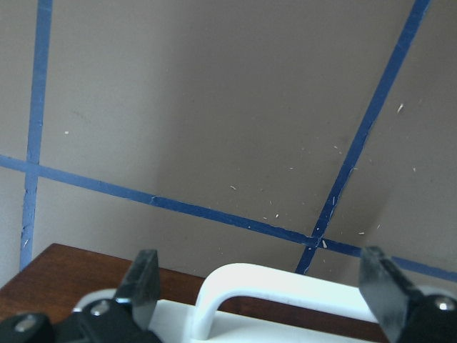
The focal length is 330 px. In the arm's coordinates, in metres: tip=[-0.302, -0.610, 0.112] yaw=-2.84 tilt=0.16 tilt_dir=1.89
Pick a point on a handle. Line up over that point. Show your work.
Handle: at (237, 279)
Where the gripper would land: (258, 251)
Gap right in the image ≈ -0.010 m
Gap up in the image ≈ -0.005 m
Image right, in the arm's axes = (cos(yaw), sin(yaw)) = (cos(-2.84), sin(-2.84)) = (-0.955, -0.297)
Image up, in the arm's axes = (-sin(yaw), cos(yaw)) = (0.297, -0.955)
Move = gap right × image right + gap up × image up = -0.010 × (-0.955, -0.297) + (-0.005) × (0.297, -0.955) = (0.008, 0.008) m
New position = tip + move = (-0.302, -0.610) + (0.008, 0.008) = (-0.294, -0.602) m
Length of the move = √(0.008² + 0.008²) = 0.011 m
Already lined up (within 0.02 m)? 0.011 < 0.02, so yes
